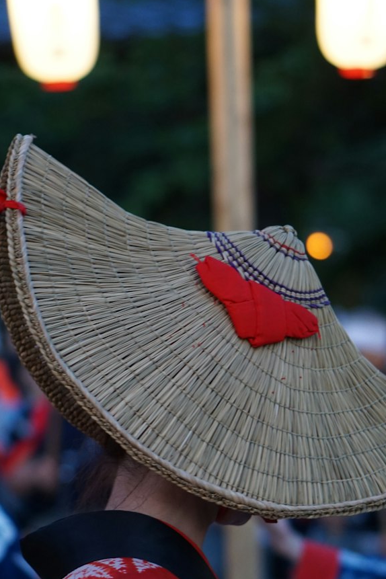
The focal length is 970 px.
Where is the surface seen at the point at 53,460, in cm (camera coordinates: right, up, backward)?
(-85, -104, -584)

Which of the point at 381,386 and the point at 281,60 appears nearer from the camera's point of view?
the point at 381,386

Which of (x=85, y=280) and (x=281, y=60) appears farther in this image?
(x=281, y=60)

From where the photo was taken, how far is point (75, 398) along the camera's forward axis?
1.20 m

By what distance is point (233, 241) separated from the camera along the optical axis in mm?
1377

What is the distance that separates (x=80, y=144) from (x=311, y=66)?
188 cm

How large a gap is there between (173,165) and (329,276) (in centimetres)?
170

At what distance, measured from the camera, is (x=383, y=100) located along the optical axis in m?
6.24

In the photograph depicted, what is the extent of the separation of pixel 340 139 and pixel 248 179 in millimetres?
2620

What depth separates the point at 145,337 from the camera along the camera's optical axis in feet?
4.15

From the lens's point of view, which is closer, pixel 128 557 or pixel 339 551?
pixel 128 557

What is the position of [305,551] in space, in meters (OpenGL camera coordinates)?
(0.40, -0.93, -3.40)

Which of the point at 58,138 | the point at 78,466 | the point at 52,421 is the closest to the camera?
the point at 78,466

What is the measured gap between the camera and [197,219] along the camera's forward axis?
22.3 ft

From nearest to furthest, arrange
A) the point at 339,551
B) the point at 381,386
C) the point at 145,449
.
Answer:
the point at 145,449
the point at 381,386
the point at 339,551

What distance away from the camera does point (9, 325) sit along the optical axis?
141 centimetres

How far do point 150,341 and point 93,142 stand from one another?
5.78m

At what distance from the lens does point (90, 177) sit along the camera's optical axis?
22.8ft

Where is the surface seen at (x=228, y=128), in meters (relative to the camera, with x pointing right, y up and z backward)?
(0.15, 0.66, -4.03)

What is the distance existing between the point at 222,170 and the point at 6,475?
2.85 m

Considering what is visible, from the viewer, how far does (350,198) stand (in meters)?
6.38

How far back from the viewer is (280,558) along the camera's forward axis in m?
6.73

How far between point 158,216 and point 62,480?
2.00 meters
